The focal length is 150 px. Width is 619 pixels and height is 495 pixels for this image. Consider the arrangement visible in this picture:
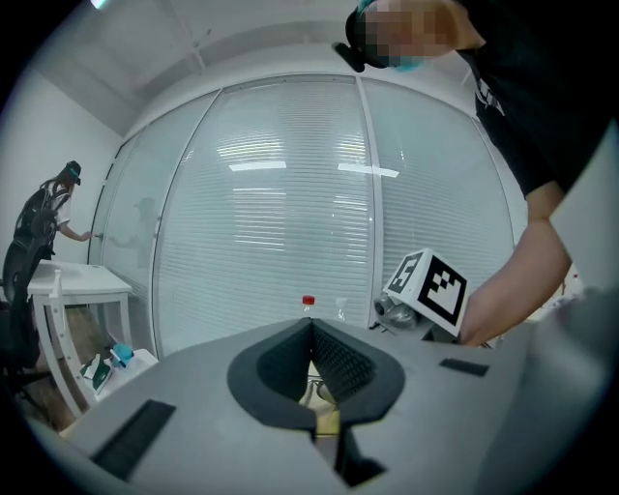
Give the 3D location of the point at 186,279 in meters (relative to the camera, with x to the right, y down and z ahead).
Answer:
(-0.612, 0.161, 0.588)

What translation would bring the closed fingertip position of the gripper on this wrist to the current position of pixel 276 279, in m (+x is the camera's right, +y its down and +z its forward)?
(-0.142, 0.076, 0.455)

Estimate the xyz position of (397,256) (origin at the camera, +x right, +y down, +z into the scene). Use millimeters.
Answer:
(363, 38, 548)

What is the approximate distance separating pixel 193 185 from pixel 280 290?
2.447 ft

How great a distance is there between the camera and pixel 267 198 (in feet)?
2.00

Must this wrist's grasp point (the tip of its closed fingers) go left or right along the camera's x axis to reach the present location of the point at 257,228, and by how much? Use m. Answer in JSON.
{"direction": "left", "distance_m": 0.229}

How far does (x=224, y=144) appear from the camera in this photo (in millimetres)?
676

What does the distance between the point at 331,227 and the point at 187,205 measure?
0.76m

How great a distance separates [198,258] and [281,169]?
0.58 m

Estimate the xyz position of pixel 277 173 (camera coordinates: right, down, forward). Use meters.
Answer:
(-0.151, -0.343, 0.625)

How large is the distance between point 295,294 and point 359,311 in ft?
0.85

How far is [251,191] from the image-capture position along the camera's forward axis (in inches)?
24.42

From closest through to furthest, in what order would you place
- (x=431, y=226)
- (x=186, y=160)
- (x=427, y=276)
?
(x=427, y=276)
(x=431, y=226)
(x=186, y=160)

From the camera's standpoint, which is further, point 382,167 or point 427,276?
point 382,167

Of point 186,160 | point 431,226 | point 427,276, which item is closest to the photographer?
point 427,276

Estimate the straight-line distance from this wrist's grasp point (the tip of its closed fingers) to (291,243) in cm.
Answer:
48.1

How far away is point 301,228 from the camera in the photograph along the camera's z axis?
0.58 meters

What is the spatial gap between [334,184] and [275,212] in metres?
0.28

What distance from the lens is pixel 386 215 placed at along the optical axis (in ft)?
1.88

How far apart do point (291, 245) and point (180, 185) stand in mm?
784

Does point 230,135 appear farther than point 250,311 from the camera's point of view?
Yes

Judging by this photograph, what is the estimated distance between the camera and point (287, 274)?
0.56m

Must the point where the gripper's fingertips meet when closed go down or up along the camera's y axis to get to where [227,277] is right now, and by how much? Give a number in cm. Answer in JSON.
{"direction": "down", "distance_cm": 7.9}

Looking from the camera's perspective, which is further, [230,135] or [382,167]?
[230,135]

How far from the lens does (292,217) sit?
0.59 m

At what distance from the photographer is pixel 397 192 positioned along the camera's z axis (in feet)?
1.91

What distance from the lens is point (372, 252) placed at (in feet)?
1.80
